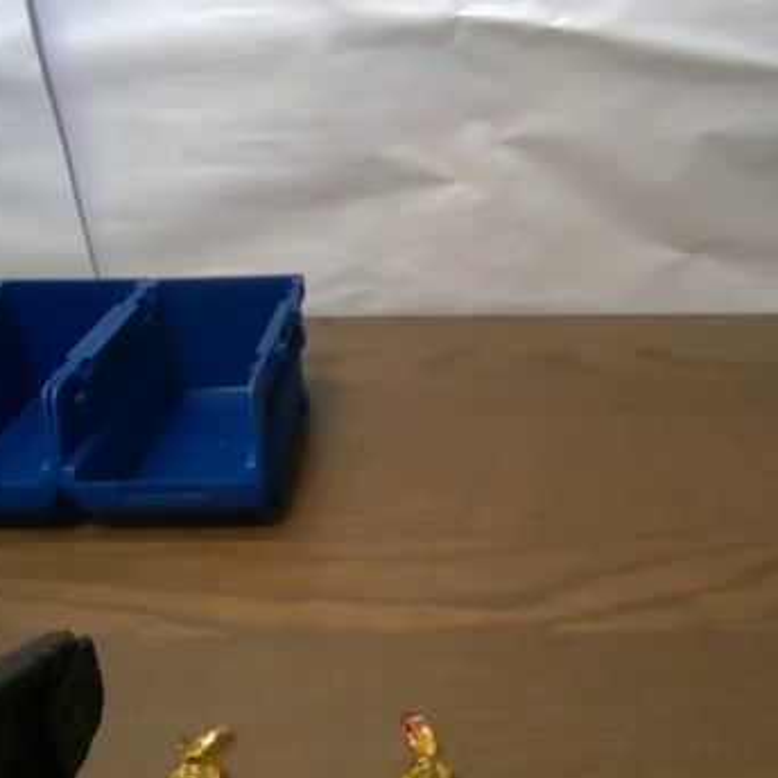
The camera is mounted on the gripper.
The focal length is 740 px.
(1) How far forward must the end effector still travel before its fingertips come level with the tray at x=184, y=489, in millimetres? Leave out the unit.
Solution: 225
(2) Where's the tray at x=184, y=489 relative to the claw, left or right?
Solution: left
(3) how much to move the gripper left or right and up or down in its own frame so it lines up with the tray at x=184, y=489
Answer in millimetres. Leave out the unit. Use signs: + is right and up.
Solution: [-135, -130]
